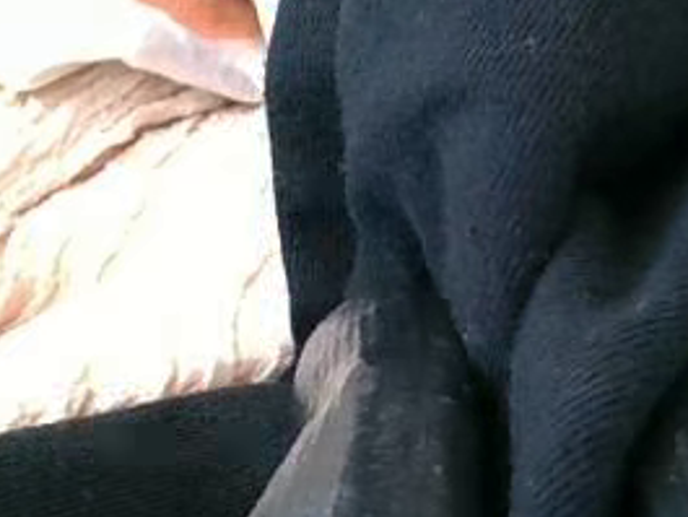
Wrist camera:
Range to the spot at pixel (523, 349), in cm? 6.4 cm
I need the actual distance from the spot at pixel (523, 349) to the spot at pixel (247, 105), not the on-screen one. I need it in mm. 68 mm
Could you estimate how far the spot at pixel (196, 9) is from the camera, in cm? 12.0 cm
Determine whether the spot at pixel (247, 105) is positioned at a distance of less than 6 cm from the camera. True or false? False
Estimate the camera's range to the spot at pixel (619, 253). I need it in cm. 6.8 cm
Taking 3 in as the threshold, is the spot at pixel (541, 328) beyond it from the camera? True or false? False
